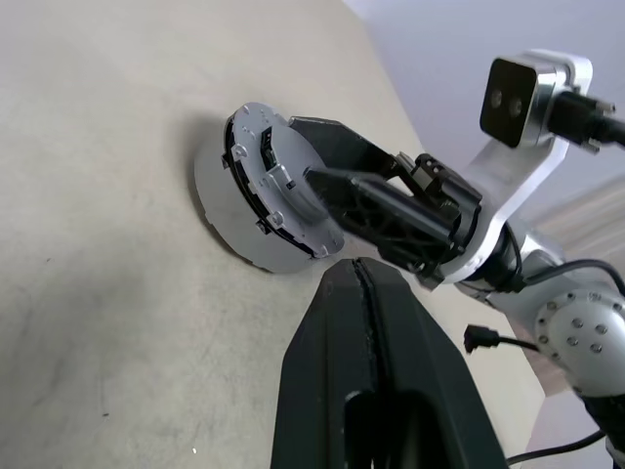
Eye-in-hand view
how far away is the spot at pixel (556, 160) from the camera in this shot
About 193 mm
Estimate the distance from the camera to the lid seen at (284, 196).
About 196 mm
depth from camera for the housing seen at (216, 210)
About 193 mm
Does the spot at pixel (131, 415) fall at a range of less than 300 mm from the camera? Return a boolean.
True
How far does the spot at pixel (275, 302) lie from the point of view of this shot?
About 215 mm
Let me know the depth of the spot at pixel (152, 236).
About 173 mm
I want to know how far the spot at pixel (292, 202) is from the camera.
About 198 mm
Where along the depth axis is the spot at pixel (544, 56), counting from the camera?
About 188 mm
